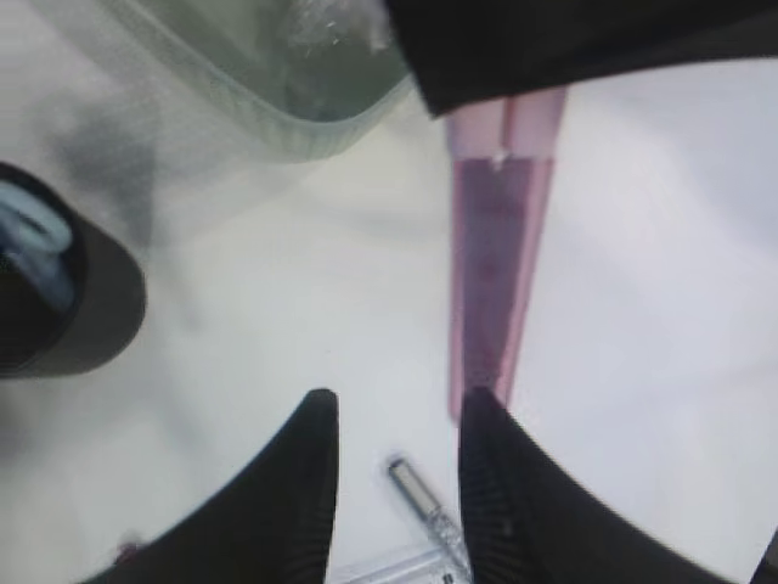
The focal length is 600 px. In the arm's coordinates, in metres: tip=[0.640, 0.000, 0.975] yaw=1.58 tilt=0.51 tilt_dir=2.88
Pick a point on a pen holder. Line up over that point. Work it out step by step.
Pen holder: at (74, 352)
Spot straight below the gripper: (336, 376)
Gap right in the image ≈ -0.108 m
Gap up in the image ≈ 0.013 m
Image right, in the arm's axes = (cos(yaw), sin(yaw)) = (cos(1.58), sin(1.58)) = (-0.009, 1.000)
Image up, in the arm's axes = (-sin(yaw), cos(yaw)) = (-1.000, -0.009)
Move = gap right × image right + gap up × image up = -0.108 × (-0.009, 1.000) + 0.013 × (-1.000, -0.009) = (-0.012, -0.108) m
Target = tip + move = (0.640, 0.000) + (-0.012, -0.108) = (0.628, -0.108) m
Length of the move = √((-0.012)² + (-0.108)²) = 0.109 m
Already lined up (within 0.02 m)? 0.109 ≥ 0.02, so no
